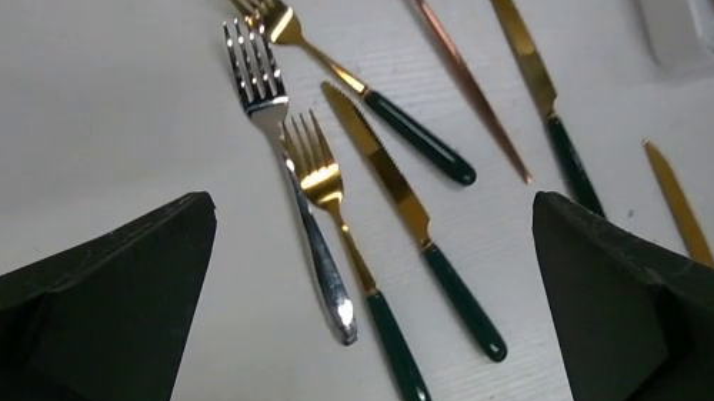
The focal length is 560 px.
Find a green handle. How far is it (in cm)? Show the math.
Pixel: (477, 321)
Opposite edges: (428, 248), (501, 358)
Size in pixels = √((501 − 428)² + (358 − 248)²) = 132 px
Physical size ≈ 8.1 cm
Depth = focal length × physical size ÷ size in pixels = 560 × 8.1 ÷ 132 = 34.4 cm
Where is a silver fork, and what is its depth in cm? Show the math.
Pixel: (259, 77)
Opposite edges: (240, 22), (335, 327)
Size in pixels = √((335 − 240)² + (327 − 22)²) = 319 px
Physical size ≈ 18.4 cm
Depth = focal length × physical size ÷ size in pixels = 560 × 18.4 ÷ 319 = 32.3 cm
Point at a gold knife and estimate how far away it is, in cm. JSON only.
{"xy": [693, 236], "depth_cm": 38.4}
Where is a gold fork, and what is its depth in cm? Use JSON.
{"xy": [306, 141], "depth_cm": 32.6}
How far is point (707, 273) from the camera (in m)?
0.09
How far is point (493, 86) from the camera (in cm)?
36.2
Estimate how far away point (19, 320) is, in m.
0.07
